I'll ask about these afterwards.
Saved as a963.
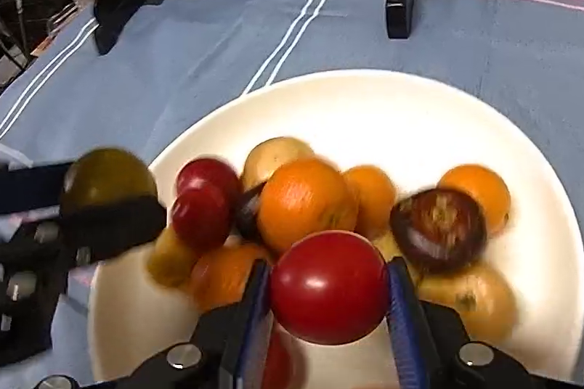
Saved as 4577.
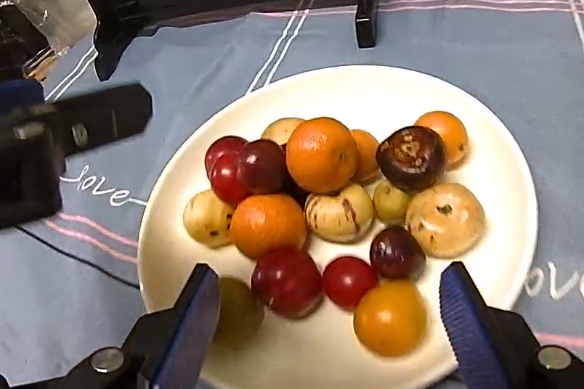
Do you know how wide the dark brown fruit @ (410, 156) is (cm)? 3.9
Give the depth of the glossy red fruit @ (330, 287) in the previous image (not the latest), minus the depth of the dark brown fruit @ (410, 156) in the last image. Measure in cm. -15.1
